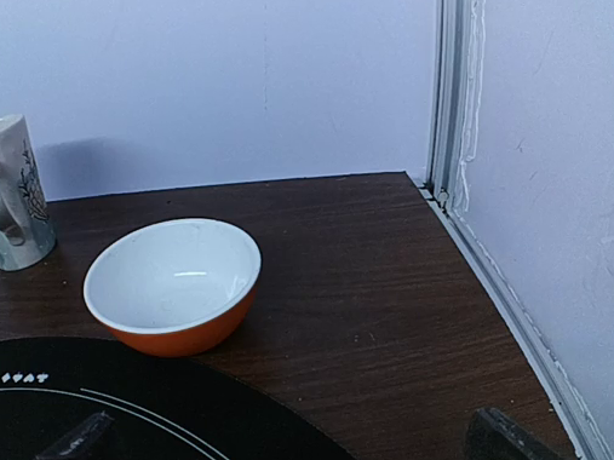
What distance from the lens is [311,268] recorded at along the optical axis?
1.110 ft

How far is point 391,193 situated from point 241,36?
235 millimetres

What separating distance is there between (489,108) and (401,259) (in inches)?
7.43

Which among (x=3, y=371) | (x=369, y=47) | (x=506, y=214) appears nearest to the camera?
(x=3, y=371)

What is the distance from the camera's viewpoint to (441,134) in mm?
465

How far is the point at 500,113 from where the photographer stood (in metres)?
0.36

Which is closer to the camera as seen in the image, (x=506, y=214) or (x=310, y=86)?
(x=506, y=214)

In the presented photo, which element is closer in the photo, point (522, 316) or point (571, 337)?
point (571, 337)

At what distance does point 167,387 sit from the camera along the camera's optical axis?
23.3 cm

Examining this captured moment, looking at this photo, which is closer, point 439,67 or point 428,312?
point 428,312

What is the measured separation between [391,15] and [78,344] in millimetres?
434

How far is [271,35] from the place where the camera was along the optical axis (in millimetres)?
402

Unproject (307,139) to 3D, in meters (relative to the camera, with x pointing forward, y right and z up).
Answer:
(0.467, 0.000, 0.104)

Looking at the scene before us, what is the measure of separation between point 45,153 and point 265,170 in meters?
0.28

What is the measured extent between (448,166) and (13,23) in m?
0.55

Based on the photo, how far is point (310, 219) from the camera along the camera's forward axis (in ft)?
1.32

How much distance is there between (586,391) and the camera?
0.814 ft

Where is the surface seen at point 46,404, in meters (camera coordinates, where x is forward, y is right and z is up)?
(0.212, -0.166, -0.115)

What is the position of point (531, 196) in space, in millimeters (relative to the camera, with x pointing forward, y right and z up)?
(326, 198, 28)

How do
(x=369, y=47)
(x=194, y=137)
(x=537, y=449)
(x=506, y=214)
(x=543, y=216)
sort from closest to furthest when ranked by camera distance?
(x=537, y=449), (x=543, y=216), (x=506, y=214), (x=369, y=47), (x=194, y=137)

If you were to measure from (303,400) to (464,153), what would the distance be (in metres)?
0.34

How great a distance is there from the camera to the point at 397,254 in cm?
35.0

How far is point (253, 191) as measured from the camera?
1.504 ft
